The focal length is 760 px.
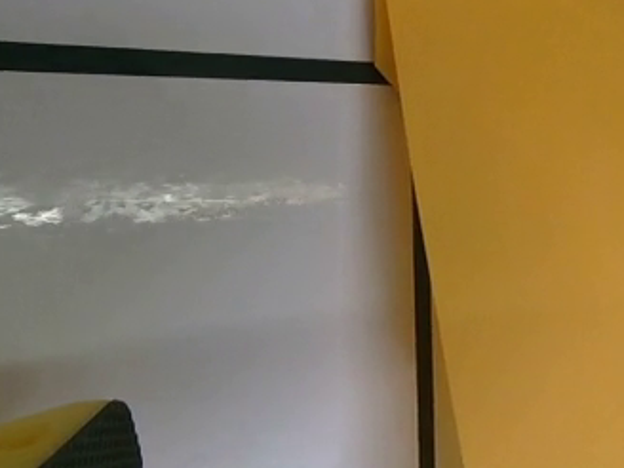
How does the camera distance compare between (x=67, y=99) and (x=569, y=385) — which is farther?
(x=569, y=385)

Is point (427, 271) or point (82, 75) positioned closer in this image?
point (82, 75)

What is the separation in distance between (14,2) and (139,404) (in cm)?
6.0

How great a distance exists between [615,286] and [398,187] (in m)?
0.07

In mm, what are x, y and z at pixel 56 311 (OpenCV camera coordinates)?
(-35, 10, 110)

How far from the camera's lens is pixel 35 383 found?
11.0 centimetres

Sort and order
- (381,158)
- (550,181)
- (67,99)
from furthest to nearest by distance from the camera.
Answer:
(550,181) → (381,158) → (67,99)

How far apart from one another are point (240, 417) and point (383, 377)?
0.092ft

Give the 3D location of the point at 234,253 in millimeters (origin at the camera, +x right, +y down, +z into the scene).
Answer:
(-12, 3, 123)

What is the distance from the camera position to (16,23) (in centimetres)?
10.4

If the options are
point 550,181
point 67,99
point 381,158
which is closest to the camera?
point 67,99

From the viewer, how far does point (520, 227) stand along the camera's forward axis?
0.502 ft

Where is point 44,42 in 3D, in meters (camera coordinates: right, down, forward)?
(-0.037, -0.027, 0.106)

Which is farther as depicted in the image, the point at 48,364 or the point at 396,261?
the point at 396,261

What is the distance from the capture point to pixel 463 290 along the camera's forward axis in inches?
5.75

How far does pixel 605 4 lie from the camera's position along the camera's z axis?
0.16 meters

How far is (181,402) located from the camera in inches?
4.74

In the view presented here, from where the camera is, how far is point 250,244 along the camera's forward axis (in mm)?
124

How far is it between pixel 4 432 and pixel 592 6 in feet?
0.46

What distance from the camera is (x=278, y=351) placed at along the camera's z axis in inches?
5.04

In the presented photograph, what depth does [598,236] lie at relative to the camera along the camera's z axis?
0.542 ft
